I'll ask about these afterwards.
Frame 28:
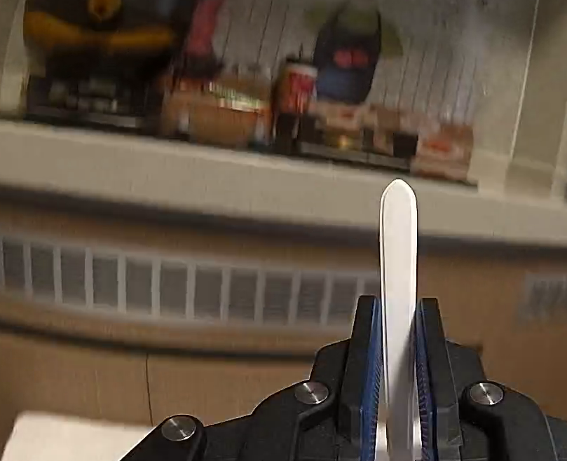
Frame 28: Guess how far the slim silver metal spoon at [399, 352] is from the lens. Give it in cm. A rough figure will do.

Close to 11 cm.

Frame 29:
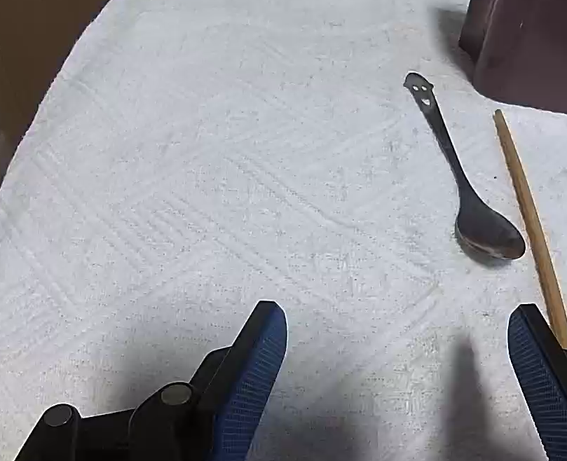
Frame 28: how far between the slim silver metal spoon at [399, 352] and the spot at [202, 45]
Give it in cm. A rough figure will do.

Estimated: 92 cm.

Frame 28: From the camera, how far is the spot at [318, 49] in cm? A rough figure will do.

Roughly 93 cm from the viewpoint.

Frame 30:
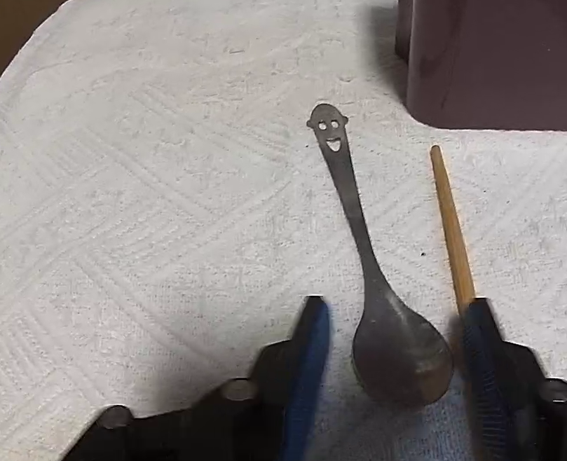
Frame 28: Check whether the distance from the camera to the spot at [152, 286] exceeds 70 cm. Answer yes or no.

No.

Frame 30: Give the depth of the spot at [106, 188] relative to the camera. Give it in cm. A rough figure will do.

I'd say 18 cm.

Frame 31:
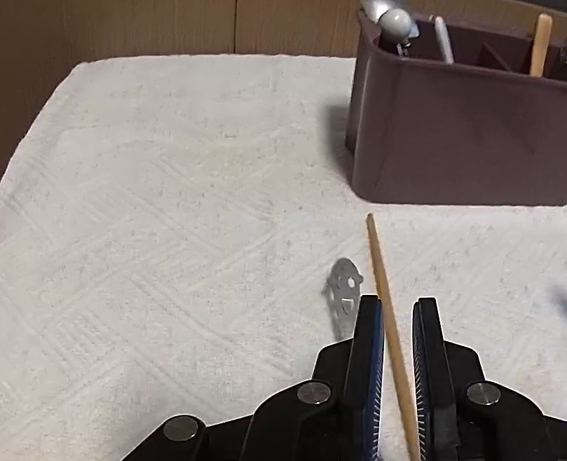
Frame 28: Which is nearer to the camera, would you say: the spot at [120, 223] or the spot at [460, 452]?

The spot at [460, 452], it seems.

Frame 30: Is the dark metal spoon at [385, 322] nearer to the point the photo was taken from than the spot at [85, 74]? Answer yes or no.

Yes.

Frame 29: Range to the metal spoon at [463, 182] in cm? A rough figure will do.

Estimated at 19 cm.

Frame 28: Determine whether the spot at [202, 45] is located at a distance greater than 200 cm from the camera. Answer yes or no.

No.

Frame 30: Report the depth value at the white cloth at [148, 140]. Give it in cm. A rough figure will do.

Roughly 19 cm.

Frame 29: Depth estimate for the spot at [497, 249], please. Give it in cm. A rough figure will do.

It's roughly 16 cm from the lens.

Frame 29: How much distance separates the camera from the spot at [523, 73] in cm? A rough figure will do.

Approximately 20 cm.

